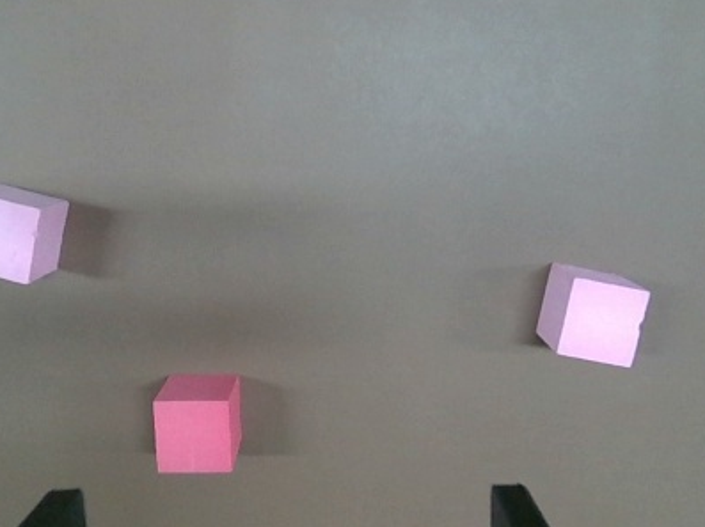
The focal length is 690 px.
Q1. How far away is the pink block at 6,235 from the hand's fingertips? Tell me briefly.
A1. approx 423 mm

